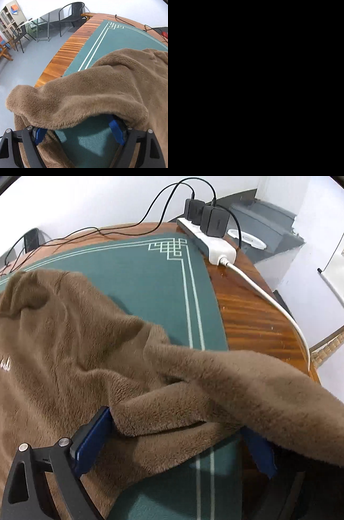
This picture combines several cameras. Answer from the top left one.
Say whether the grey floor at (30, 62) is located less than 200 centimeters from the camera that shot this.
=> yes
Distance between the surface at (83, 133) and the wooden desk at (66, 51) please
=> 20.7 centimeters
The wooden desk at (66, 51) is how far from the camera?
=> 21.7 centimeters
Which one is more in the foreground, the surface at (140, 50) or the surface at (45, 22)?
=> the surface at (140, 50)
